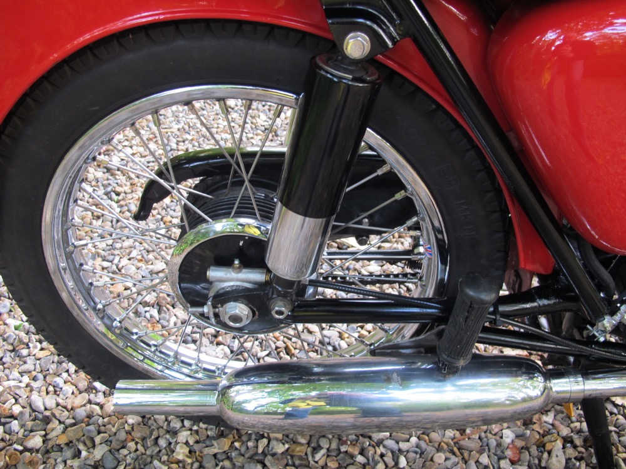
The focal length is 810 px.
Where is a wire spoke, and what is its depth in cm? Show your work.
Pixel: (171, 169)
Opposite edges: (154, 111), (188, 231)
Apparent span = sqrt((188 - 154)**2 + (231 - 111)**2) = 125 px
Actual span ~ 13.6 cm
Depth = focal length * actual span / apparent span = 810 * 13.6 / 125 = 88.1 cm
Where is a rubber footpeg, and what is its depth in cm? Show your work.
Pixel: (467, 319)
Opposite edges: (446, 371), (484, 274)
Apparent span = sqrt((484 - 446)**2 + (371 - 274)**2) = 104 px
Actual span ~ 9.5 cm
Depth = focal length * actual span / apparent span = 810 * 9.5 / 104 = 74.0 cm
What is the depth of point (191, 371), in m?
0.969
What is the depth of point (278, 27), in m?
0.711
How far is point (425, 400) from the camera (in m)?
0.774
